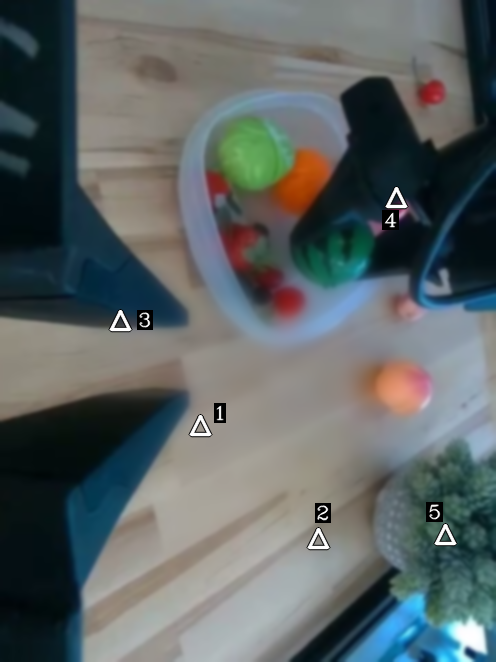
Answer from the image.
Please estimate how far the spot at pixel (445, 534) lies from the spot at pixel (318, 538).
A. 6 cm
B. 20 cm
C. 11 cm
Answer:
C
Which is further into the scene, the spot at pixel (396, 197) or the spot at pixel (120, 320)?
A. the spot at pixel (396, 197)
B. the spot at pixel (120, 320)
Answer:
A
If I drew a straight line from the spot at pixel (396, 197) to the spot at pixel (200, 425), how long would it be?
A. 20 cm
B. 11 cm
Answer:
A
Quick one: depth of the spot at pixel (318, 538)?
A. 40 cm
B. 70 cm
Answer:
A
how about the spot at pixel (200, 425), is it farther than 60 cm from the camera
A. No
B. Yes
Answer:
A
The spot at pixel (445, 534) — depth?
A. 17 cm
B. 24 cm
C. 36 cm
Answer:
C
